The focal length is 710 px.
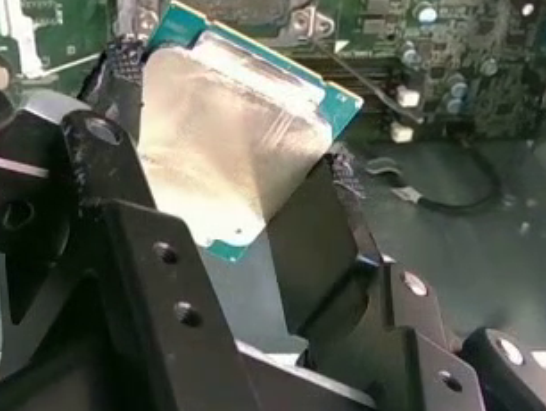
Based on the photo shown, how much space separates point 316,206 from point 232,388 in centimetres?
7.6

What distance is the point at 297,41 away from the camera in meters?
0.334

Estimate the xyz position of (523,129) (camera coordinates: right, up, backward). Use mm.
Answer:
(126, 39, -380)

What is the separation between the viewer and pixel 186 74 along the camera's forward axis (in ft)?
0.447

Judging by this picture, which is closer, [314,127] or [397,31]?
[314,127]

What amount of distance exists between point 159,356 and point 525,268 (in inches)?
10.36

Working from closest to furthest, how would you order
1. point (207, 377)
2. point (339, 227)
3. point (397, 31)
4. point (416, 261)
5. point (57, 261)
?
point (207, 377)
point (57, 261)
point (339, 227)
point (416, 261)
point (397, 31)

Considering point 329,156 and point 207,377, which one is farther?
point 329,156

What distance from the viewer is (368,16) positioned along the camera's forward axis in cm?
33.0

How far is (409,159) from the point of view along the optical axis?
36.6cm

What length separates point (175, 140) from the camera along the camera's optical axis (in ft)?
0.476

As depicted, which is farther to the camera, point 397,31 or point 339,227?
point 397,31

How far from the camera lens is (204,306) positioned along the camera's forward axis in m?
0.081

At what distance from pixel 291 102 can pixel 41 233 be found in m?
0.059

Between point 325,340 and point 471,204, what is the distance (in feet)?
0.751

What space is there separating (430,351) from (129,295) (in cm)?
4.6

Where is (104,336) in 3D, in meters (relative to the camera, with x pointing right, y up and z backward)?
(-0.019, -0.015, -0.078)

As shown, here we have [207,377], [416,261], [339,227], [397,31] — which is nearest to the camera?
[207,377]

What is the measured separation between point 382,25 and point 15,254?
0.257m

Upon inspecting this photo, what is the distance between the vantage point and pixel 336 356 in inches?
4.59

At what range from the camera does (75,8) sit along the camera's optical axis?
0.314 m

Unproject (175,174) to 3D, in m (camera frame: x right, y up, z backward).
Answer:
(-0.021, 0.007, -0.150)

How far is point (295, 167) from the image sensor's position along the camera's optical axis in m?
0.152
